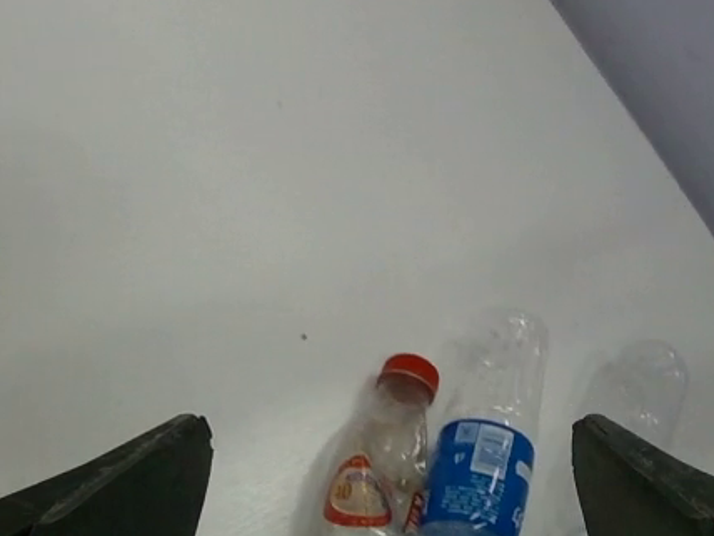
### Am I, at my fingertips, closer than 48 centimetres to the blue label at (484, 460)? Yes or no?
yes

